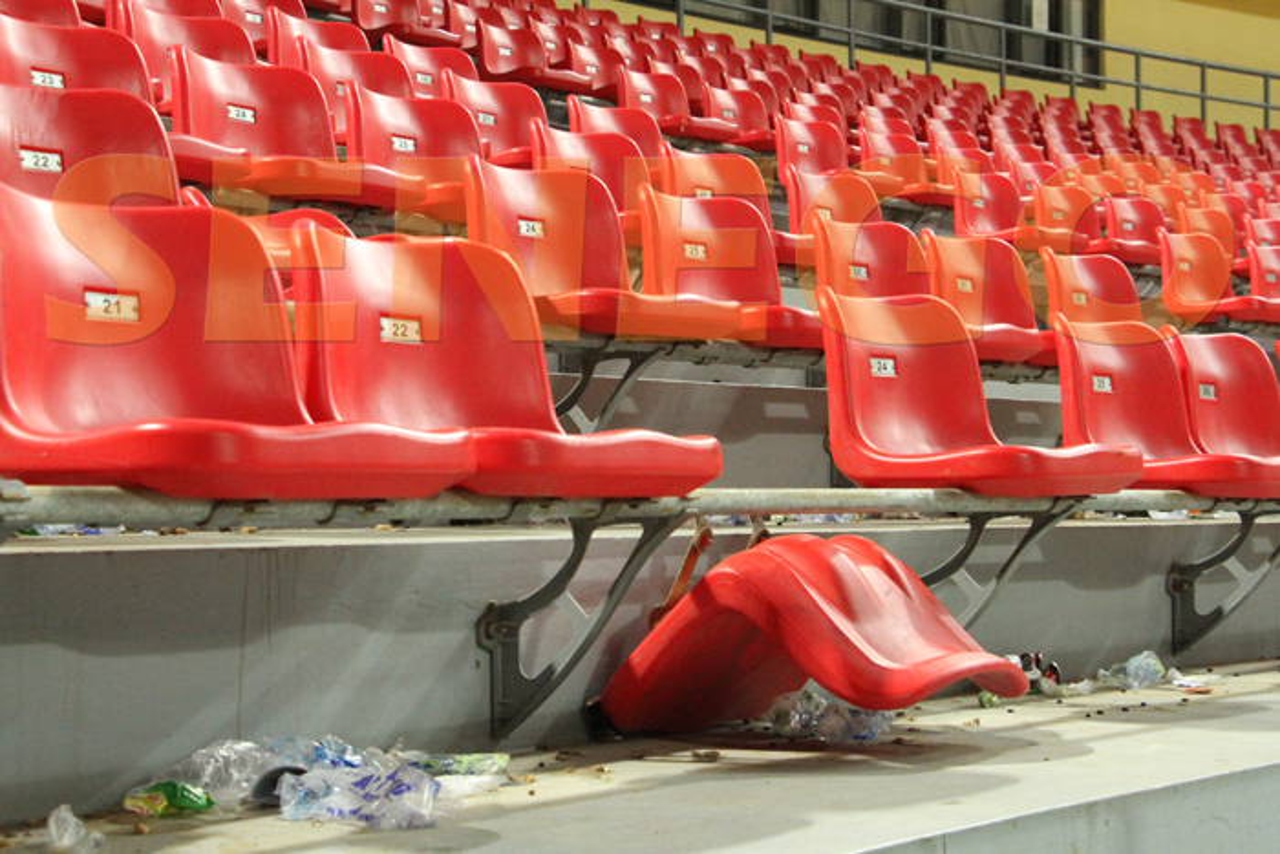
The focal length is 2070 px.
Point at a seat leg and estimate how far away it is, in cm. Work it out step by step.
Pixel: (586, 626)
Opposite edges: (490, 730), (677, 514)
Size in pixels = sqrt((677 - 490)^2 + (730 - 514)^2) = 286 px
Actual size: about 32.1 cm
Depth = focal length * actual size / size in pixels = 2070 * 32.1 / 286 = 232.3 cm
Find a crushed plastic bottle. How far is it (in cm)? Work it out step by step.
Pixel: (366, 798)
Opposite edges: (280, 794), (456, 803)
Size in pixels = sqrt((456 - 280)^2 + (803 - 794)^2) = 176 px
Actual size: about 17.0 cm
Depth = focal length * actual size / size in pixels = 2070 * 17.0 / 176 = 199.9 cm
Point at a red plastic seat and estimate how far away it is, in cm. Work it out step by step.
Pixel: (776, 659)
Opposite edges: (615, 673), (1017, 666)
Size in pixels = sqrt((1017 - 615)^2 + (673 - 666)^2) = 402 px
Actual size: about 45.6 cm
Depth = focal length * actual size / size in pixels = 2070 * 45.6 / 402 = 234.8 cm
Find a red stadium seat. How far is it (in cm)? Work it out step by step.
Pixel: (452, 370)
Opposite edges: (302, 256), (682, 494)
Size in pixels = sqrt((682 - 302)^2 + (494 - 256)^2) = 448 px
Actual size: about 50.1 cm
Depth = focal length * actual size / size in pixels = 2070 * 50.1 / 448 = 231.5 cm
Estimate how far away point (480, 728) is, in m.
2.323
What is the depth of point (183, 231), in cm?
212.7
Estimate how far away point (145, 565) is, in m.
2.081
